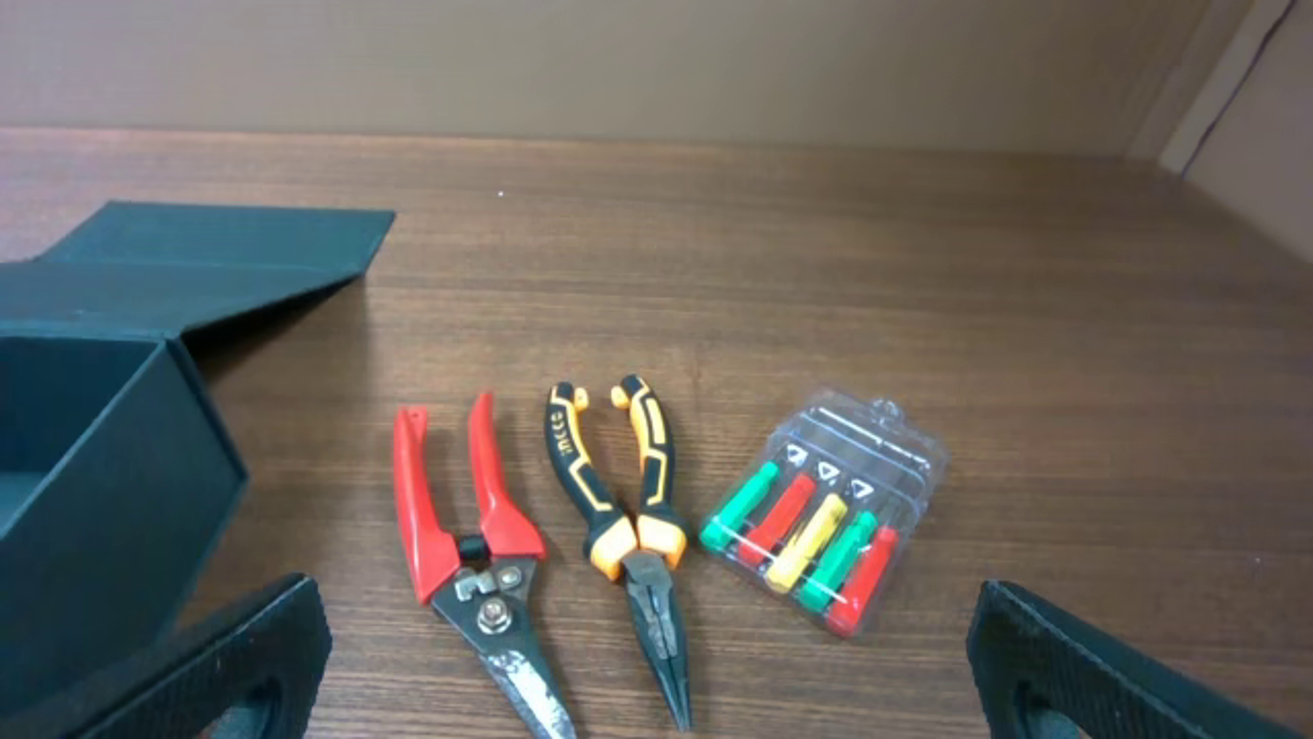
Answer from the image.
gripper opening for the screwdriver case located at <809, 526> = 7 centimetres
